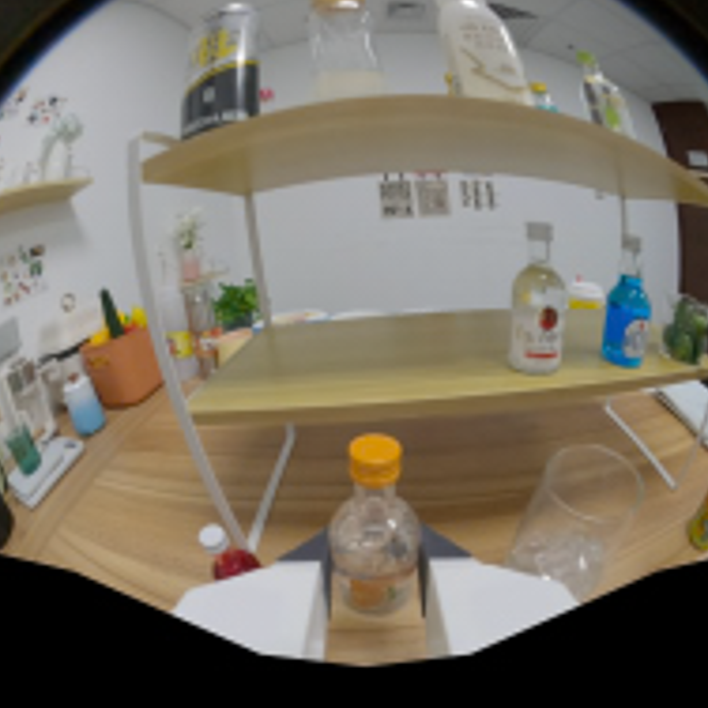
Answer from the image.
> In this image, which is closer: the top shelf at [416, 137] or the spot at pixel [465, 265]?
The top shelf at [416, 137]
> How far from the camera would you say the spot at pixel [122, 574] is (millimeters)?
208 mm
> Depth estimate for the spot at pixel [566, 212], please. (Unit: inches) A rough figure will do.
67 in
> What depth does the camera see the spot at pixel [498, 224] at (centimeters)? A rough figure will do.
178 cm
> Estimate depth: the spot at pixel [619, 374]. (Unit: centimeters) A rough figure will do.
17 cm
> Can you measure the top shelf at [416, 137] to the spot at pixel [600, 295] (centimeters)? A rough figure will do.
61 cm
